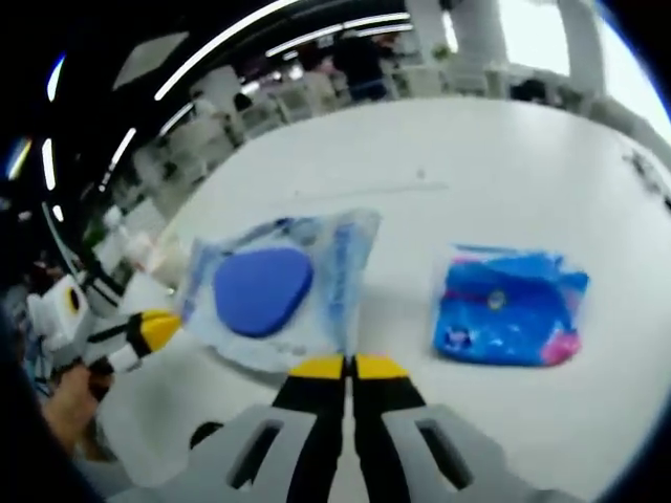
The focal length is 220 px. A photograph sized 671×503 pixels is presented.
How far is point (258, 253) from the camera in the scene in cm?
19.1

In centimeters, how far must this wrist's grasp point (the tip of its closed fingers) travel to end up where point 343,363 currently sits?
3.1

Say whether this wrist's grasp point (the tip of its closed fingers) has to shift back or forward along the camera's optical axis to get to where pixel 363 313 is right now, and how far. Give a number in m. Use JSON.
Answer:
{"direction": "forward", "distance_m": 0.058}

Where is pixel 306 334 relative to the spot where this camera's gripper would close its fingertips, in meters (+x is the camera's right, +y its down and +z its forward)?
(-0.036, -0.004, 0.010)

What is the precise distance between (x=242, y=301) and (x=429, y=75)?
2.974m

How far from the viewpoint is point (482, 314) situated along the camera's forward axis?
0.138 meters

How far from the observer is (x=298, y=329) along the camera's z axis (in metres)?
0.144

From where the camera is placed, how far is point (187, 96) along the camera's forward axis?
8.786 feet

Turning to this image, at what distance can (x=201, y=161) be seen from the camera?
2238 mm

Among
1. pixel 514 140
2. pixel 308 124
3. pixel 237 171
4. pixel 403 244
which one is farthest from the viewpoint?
pixel 308 124

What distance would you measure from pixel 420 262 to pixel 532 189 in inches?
8.26

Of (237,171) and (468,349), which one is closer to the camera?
(468,349)

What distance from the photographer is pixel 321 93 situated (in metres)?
1.913

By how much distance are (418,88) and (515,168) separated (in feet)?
8.746

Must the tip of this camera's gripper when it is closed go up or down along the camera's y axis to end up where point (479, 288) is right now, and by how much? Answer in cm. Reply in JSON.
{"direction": "up", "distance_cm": 3.2}

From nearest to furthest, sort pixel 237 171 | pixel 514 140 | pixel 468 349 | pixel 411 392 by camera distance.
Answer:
pixel 411 392 < pixel 468 349 < pixel 514 140 < pixel 237 171

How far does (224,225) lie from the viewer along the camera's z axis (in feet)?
1.219

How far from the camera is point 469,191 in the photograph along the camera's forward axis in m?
0.245

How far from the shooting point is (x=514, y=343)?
117 mm

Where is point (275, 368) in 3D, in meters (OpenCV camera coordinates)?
(-0.048, 0.078, 0.134)

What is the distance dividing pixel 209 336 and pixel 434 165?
0.364 m

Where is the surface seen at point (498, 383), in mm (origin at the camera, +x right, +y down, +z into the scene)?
(110, 91, 112)

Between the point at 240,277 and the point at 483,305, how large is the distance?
202mm

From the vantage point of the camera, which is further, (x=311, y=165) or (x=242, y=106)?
(x=242, y=106)

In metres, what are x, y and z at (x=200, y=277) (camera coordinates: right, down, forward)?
(-0.155, 0.023, 0.203)

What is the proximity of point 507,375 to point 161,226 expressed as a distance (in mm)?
2211

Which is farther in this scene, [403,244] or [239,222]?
[239,222]
